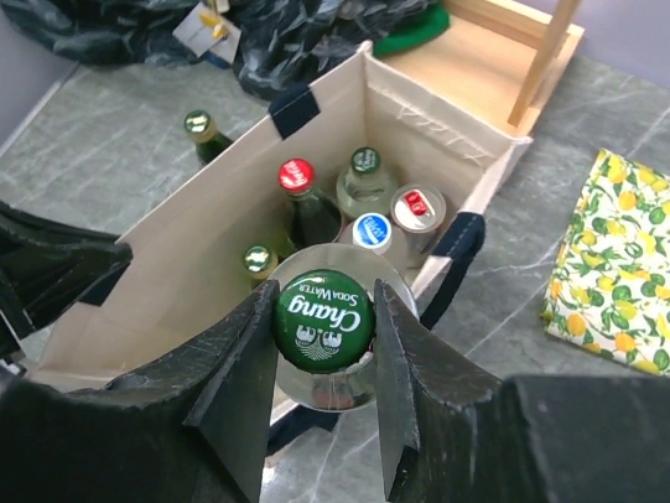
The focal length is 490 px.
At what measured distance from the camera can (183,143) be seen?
2.162 ft

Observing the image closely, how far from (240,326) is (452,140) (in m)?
0.309

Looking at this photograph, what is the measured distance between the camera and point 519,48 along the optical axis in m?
0.649

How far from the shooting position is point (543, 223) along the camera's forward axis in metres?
0.582

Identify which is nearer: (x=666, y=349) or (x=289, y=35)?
(x=666, y=349)

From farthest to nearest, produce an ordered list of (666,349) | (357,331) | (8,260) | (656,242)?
(656,242) → (666,349) → (8,260) → (357,331)

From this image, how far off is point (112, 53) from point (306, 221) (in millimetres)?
475

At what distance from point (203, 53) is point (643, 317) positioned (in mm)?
650

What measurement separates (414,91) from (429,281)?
0.146 m

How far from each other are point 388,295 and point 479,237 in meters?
0.218

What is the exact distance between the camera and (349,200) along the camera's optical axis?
479mm

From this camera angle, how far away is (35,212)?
0.648 metres

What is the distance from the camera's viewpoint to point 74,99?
2.288ft

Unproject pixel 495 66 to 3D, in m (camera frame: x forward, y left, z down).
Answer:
(0.644, -0.218, -0.251)

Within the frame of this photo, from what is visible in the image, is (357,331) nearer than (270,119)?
Yes

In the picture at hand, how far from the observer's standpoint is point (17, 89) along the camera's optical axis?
697 millimetres

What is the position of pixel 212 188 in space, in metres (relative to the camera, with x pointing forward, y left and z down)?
(0.366, 0.092, -0.047)

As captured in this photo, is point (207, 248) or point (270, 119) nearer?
point (270, 119)

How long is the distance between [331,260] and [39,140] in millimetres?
687

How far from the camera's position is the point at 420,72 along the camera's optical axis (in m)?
0.652

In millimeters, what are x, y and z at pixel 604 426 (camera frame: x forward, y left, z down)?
(32, -18, 12)

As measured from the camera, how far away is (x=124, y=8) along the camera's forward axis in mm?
626

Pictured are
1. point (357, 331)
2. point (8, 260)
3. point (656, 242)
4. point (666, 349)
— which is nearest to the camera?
point (357, 331)
